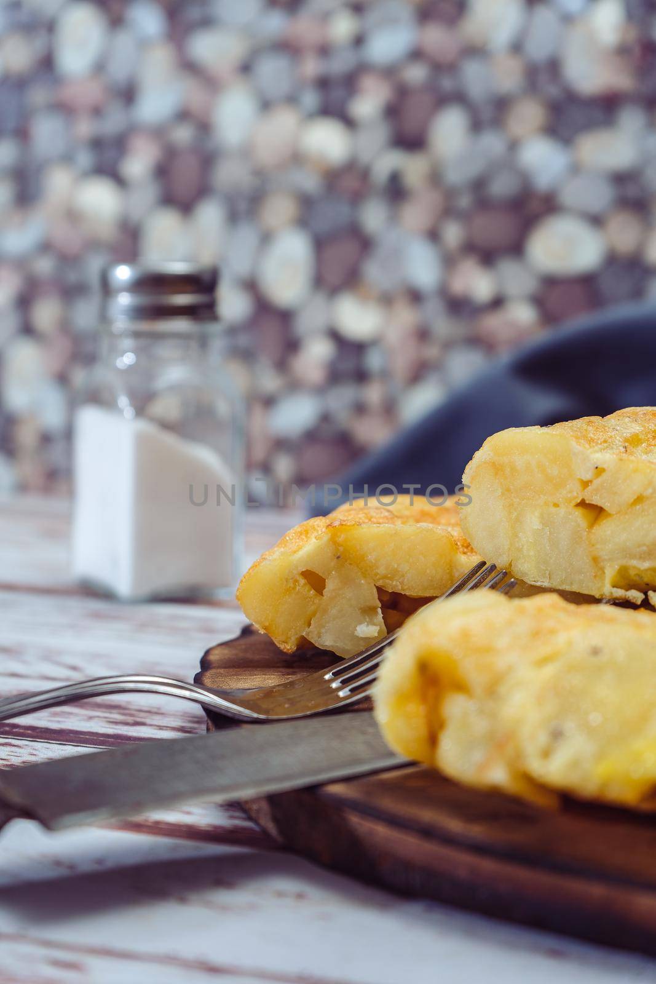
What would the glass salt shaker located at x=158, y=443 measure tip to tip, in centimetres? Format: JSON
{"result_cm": 9.9}
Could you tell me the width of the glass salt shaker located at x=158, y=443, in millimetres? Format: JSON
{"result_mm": 50}
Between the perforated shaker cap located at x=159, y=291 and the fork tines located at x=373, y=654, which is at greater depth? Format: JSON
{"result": "perforated shaker cap"}
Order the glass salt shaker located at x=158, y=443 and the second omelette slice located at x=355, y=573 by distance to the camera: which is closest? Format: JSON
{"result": "second omelette slice"}
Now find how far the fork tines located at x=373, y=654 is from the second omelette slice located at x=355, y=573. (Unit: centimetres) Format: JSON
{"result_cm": 2.5}
